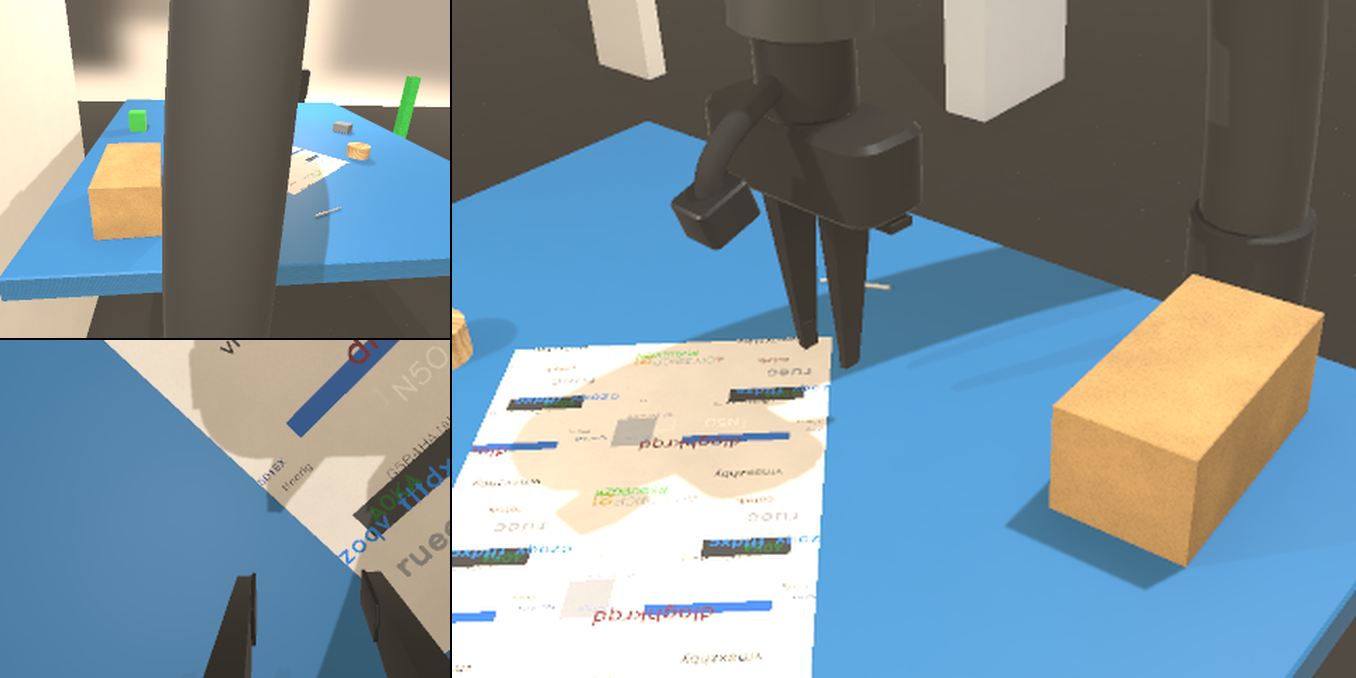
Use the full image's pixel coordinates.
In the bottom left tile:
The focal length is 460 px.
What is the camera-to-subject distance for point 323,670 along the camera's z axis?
0.605 feet

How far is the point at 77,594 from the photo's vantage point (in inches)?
7.16

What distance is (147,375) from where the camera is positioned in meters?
0.150

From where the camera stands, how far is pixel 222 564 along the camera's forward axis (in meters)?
0.172

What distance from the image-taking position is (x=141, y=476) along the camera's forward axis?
0.162 meters

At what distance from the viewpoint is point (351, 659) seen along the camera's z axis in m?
0.181

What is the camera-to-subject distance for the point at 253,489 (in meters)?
0.160

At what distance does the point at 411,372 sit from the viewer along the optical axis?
5.52 inches
